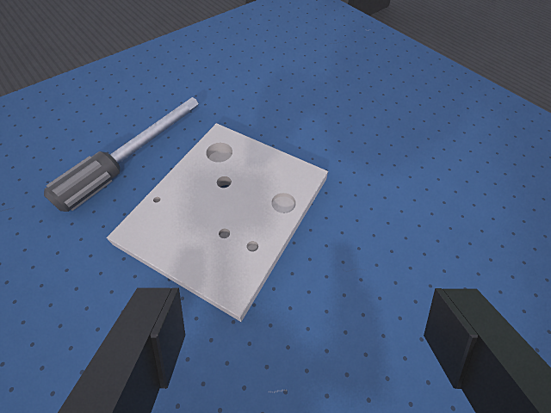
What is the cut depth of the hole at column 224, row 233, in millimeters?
4
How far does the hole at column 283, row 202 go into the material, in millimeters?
4
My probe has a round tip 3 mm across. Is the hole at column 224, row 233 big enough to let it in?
Yes
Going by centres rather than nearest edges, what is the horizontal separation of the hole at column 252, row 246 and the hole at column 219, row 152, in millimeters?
80
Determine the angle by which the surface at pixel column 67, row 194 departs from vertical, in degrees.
37
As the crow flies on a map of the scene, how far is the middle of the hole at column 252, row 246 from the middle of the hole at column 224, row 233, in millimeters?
20
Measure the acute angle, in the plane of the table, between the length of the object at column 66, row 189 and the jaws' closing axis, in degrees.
53
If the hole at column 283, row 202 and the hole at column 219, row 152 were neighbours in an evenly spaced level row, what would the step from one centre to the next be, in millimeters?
63
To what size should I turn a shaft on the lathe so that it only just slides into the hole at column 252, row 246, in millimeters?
7
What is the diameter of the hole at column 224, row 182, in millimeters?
10
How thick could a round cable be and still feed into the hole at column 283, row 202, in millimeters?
16
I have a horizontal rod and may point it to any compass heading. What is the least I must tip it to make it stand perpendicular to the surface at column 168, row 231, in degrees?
90
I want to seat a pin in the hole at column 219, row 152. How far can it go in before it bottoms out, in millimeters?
9
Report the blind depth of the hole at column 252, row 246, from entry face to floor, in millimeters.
5
